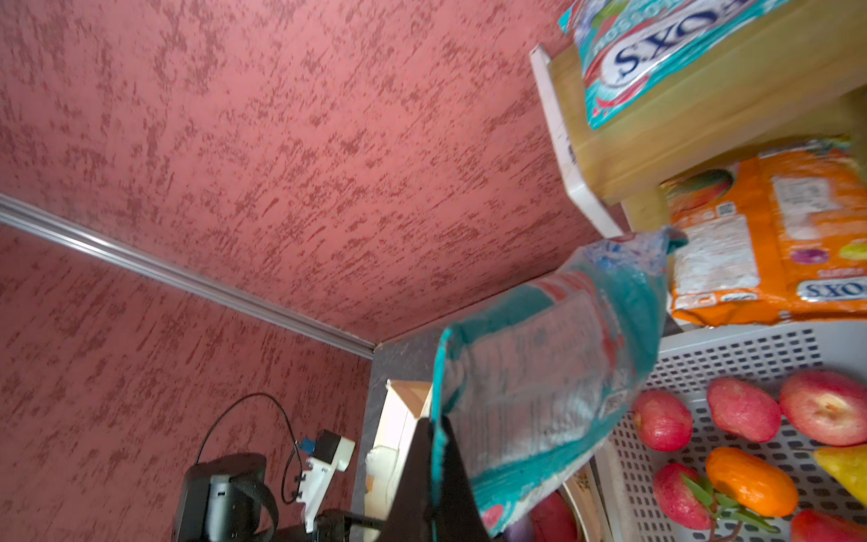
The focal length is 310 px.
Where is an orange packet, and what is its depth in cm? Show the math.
Pixel: (772, 215)
Edges: (761, 153), (773, 323)
Size in the image = sqrt((773 - 761)^2 + (323 - 153)^2) = 170 px
Actual size ≈ 14.2 cm
Distance = focal length * actual size / size in the image = 310 * 14.2 / 170 = 25.9 cm
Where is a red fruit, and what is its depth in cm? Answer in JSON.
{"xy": [664, 418], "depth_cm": 34.8}
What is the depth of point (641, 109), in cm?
22.2
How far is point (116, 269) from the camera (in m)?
0.630
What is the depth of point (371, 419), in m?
0.829
